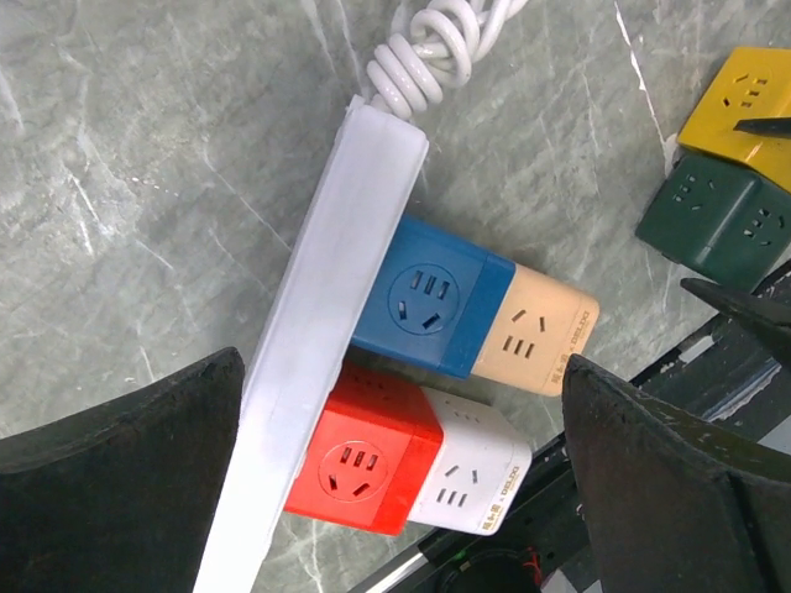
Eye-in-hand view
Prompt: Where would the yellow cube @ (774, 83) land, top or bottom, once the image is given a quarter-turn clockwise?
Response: bottom

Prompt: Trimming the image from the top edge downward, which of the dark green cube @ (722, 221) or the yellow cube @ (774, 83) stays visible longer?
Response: the dark green cube

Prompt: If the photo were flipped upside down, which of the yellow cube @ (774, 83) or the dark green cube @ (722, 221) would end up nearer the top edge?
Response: the dark green cube

